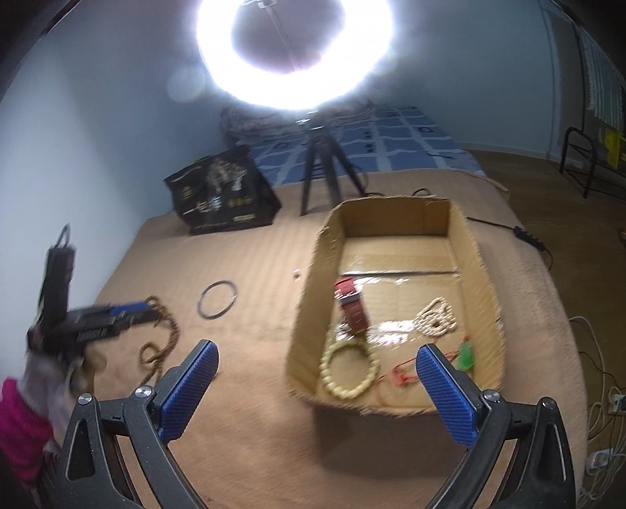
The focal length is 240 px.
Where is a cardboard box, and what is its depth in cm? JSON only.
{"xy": [409, 251], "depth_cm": 31.2}
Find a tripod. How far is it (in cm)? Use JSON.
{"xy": [322, 145], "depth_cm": 32.6}
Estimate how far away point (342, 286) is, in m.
0.230
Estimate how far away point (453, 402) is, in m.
0.070
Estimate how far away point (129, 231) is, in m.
0.603
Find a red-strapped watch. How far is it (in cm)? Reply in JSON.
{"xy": [346, 294], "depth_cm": 22.1}
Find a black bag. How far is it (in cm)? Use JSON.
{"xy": [220, 193], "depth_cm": 44.6}
